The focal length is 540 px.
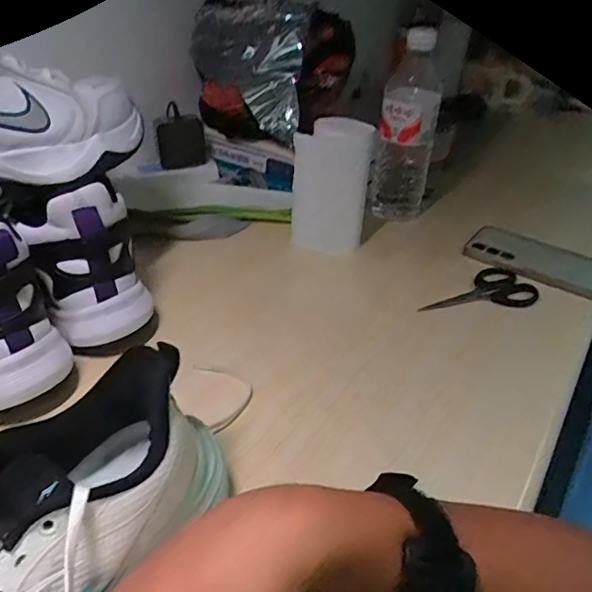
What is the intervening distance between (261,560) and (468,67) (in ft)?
4.392

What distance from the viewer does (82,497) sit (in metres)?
0.242

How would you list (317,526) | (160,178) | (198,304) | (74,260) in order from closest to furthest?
(317,526)
(74,260)
(198,304)
(160,178)

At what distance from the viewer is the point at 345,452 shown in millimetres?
411

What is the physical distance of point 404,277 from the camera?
0.635 m

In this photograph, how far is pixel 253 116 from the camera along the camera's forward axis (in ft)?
2.440

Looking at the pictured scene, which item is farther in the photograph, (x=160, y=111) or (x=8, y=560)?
(x=160, y=111)

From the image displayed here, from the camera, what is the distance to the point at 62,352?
1.413 feet

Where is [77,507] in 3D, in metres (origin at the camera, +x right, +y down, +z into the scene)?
(-0.096, 0.093, 0.239)

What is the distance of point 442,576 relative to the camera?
22.9cm

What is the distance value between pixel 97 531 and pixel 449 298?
42.5 cm

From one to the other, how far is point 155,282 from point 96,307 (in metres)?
0.126

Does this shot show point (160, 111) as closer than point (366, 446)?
No

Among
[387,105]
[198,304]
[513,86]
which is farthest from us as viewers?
[513,86]

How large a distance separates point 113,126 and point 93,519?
32.3 cm

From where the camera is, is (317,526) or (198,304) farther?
(198,304)

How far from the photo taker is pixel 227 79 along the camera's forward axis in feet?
2.510

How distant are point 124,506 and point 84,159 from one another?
0.897ft

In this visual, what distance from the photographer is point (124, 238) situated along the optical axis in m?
0.455

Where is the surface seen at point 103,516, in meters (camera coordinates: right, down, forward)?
(-0.090, 0.103, 0.253)

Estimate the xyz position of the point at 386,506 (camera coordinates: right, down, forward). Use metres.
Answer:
(0.041, 0.094, 0.242)

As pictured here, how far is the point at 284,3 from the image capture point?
0.730 meters

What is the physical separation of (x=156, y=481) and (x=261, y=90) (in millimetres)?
584
